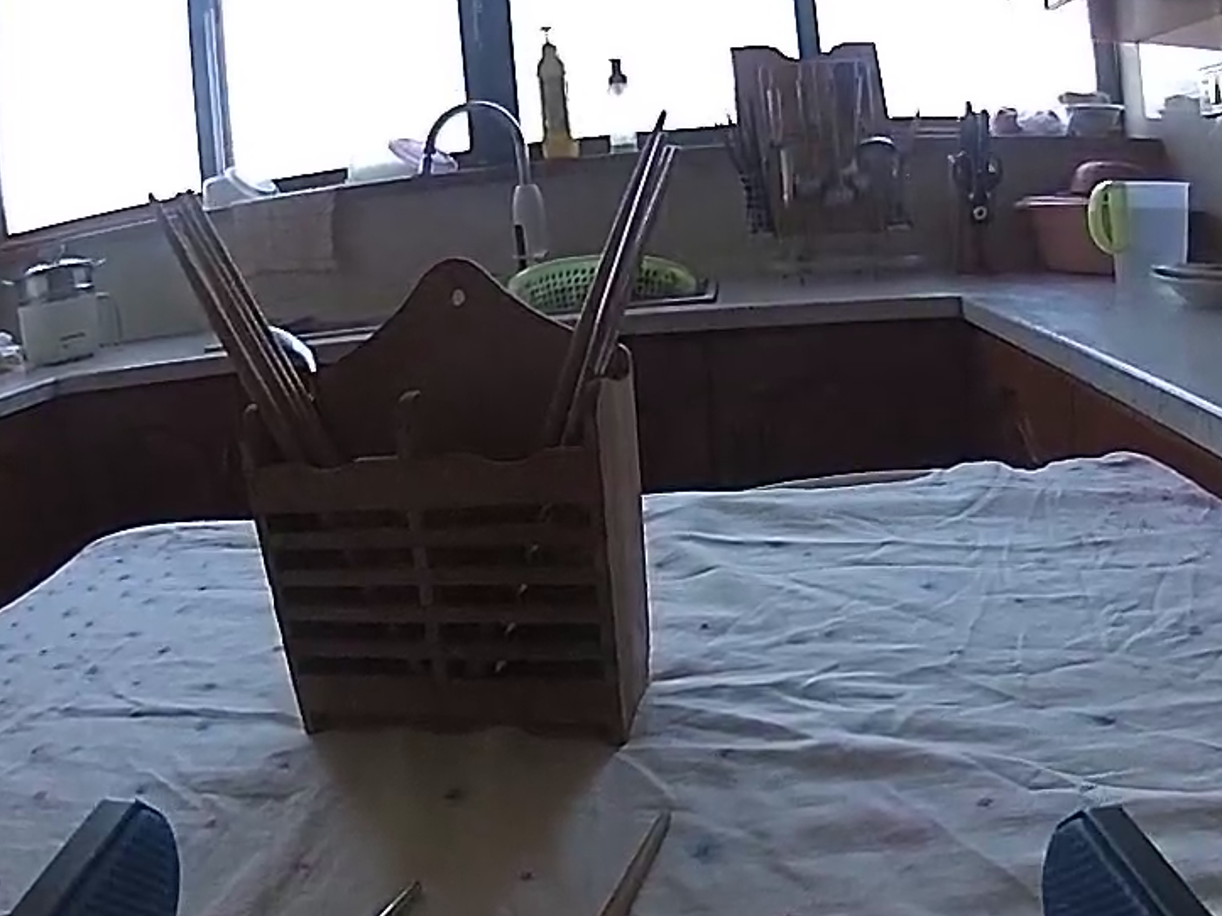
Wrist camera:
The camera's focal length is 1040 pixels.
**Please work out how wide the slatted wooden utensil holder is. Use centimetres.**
Around 15.6 cm, I'd say.

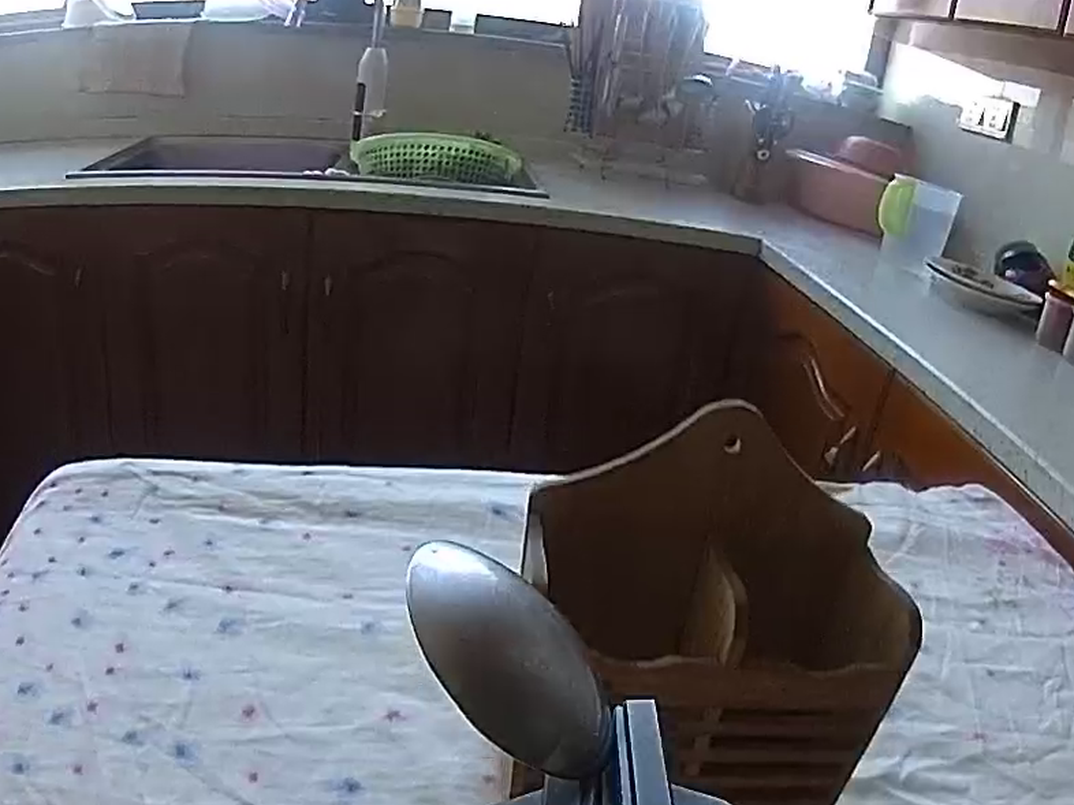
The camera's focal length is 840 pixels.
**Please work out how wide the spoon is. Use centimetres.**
Around 1.8 cm, I'd say.

